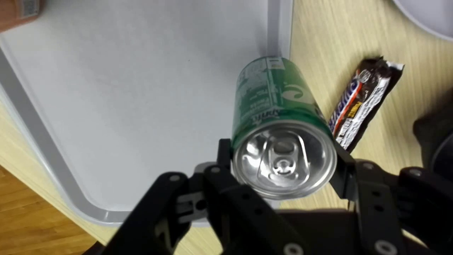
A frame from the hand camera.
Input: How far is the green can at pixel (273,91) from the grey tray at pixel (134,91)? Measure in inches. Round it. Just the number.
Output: 7
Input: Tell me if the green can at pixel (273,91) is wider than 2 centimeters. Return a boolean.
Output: True
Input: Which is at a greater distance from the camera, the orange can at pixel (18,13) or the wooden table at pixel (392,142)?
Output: wooden table
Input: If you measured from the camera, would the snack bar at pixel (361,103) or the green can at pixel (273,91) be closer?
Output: green can
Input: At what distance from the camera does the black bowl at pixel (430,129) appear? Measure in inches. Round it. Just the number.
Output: 10
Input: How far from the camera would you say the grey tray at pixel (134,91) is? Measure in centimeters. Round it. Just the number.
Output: 28
